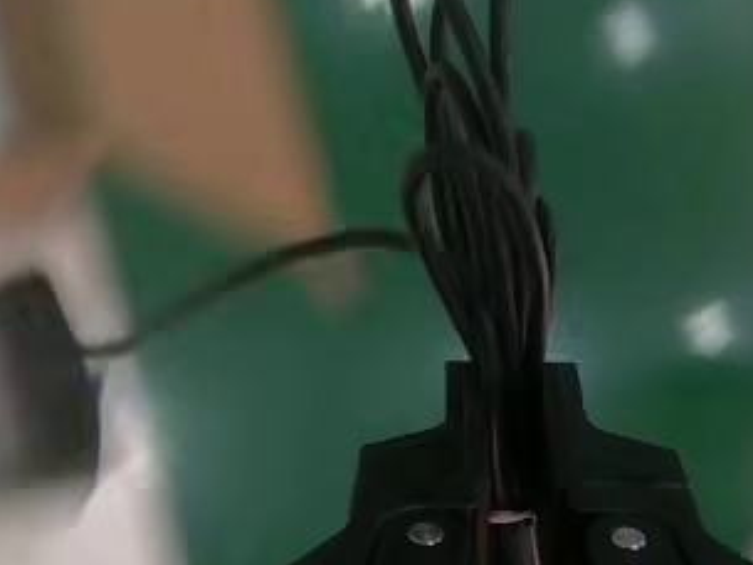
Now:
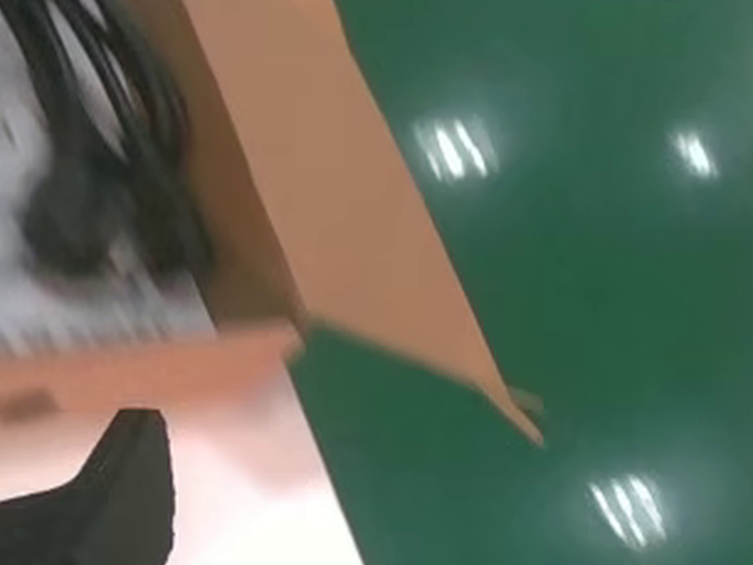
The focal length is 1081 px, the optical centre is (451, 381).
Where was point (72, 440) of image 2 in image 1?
out of view
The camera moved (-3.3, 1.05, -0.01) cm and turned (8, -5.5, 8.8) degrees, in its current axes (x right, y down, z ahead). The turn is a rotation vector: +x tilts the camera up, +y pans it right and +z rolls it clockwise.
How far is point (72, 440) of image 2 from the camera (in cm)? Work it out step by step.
Same point in image 1: out of view, so can't triangulate
Estimated depth ≈ 34.6 cm
